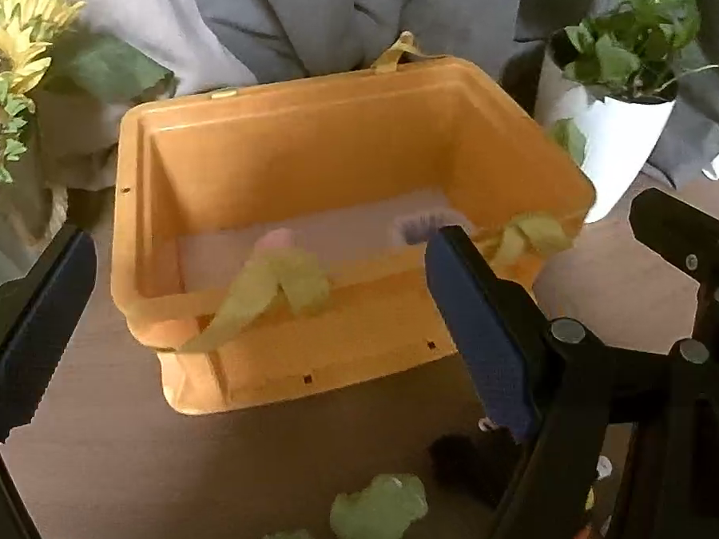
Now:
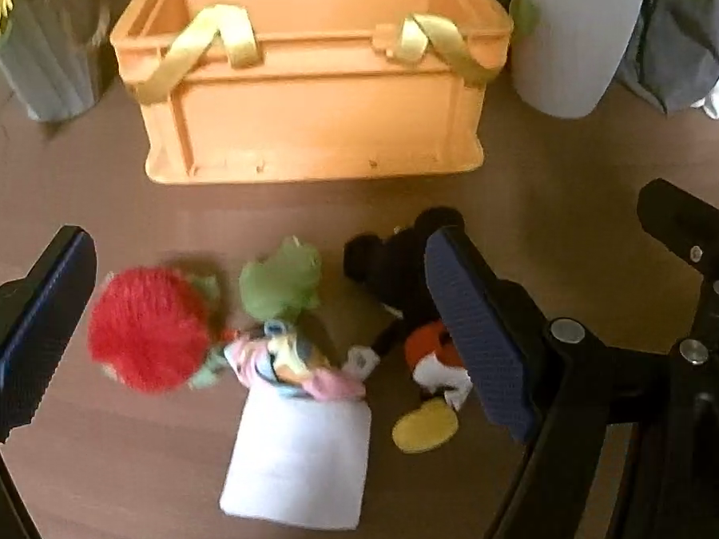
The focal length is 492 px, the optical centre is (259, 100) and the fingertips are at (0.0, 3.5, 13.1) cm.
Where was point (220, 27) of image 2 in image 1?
[281, 282]
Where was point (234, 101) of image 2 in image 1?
[280, 333]
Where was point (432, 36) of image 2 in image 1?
[533, 239]
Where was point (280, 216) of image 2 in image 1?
[344, 430]
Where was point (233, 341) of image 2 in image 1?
out of view
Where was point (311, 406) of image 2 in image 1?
out of view
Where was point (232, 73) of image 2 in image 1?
[286, 317]
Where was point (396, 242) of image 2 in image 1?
[488, 442]
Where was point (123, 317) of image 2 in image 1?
out of view
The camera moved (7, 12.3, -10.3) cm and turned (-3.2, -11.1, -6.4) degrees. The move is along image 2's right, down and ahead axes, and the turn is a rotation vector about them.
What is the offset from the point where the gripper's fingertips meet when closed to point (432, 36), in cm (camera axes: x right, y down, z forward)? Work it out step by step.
Same point in image 1: (533, 239)
Lens distortion: too large to triangulate
Estimated depth ~ 30.3 cm
Right of the camera ~ 11.2 cm
Down from the camera ~ -4.2 cm
From the fingertips = (right, down, depth) - fingertips = (11.2, -4.2, 30.3) - (0.0, 3.5, 13.1) = (11.2, -7.7, 17.2) cm
Would the fingertips close on that exact spot? no
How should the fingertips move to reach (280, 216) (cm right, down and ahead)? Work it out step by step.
Same point in image 1: (344, 430)
Lens distortion: too large to triangulate
Estimated depth ~ 37.8 cm
Right of the camera ~ 1.6 cm
Down from the camera ~ 9.1 cm
From the fingertips = (right, down, depth) - fingertips = (1.6, 9.1, 37.8) - (0.0, 3.5, 13.1) = (1.6, 5.6, 24.7) cm
Would the fingertips close on that exact spot? no
